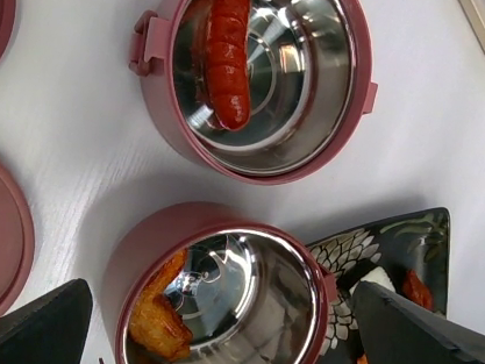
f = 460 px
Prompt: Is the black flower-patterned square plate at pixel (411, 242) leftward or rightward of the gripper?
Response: right

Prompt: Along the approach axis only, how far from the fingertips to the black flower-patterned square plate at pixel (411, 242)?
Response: 192 millimetres

